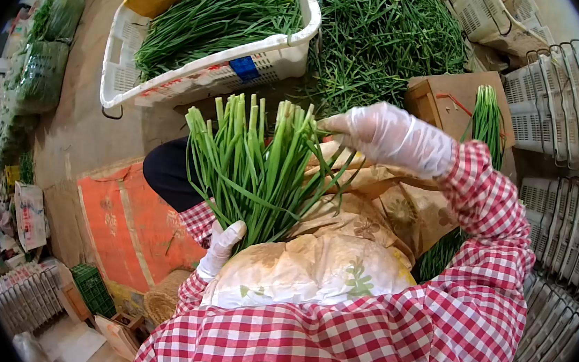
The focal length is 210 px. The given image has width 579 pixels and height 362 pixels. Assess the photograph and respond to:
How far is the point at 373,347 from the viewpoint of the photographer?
0.105 meters

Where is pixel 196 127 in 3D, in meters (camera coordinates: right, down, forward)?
(-0.122, -0.069, 0.255)

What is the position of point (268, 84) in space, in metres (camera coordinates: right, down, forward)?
(-0.078, -0.353, 0.731)

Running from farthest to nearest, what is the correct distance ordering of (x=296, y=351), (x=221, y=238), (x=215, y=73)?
1. (x=215, y=73)
2. (x=221, y=238)
3. (x=296, y=351)

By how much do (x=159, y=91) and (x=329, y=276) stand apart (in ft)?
2.100

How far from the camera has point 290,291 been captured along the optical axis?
19.0 centimetres

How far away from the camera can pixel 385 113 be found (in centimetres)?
19.7

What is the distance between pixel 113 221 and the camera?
2.963ft

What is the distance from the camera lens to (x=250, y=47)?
382 millimetres

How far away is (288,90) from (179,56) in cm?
41.2

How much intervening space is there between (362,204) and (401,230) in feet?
0.352

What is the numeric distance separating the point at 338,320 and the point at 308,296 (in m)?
0.050

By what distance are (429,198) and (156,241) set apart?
3.605 ft

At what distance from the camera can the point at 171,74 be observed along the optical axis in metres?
0.410

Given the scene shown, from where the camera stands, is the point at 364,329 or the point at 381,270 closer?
the point at 364,329

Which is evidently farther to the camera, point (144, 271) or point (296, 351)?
point (144, 271)

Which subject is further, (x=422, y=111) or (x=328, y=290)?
(x=422, y=111)

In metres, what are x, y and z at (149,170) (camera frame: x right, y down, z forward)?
(-0.289, -0.021, 0.371)

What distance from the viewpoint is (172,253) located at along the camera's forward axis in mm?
865

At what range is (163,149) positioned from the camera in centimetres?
37.4

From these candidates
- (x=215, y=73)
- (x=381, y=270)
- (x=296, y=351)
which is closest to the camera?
(x=296, y=351)

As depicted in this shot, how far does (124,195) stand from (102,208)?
25.5 centimetres

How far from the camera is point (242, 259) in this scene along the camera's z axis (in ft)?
0.794
